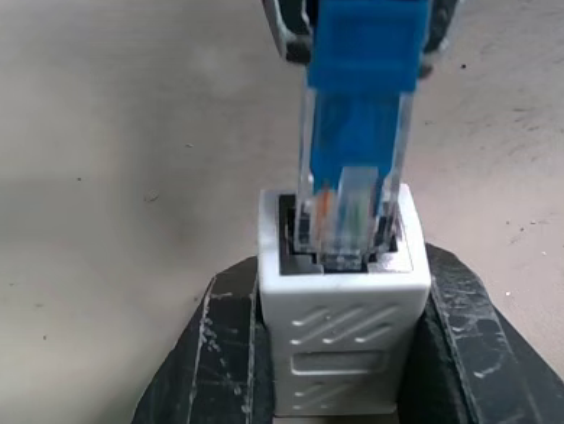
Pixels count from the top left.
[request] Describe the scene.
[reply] A clear plastic network-style plug with a blue boot sits at the opening of a white rectangular socket. Dark, scratched gripper fingers hold the white socket from both sides, and another dark gripper is partly visible at the top around the blue part. The background is a plain, light grayish-beige surface with small dark specks.
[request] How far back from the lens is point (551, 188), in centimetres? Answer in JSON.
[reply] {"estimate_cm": 11.6}
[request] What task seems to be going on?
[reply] Plugging a network connector into a socket, or unplugging it
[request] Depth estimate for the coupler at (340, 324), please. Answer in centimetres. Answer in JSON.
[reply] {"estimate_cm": 7.4}
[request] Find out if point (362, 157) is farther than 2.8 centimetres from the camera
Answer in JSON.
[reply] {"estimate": true}
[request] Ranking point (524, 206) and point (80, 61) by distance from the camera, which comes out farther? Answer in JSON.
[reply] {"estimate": "point (80, 61)"}
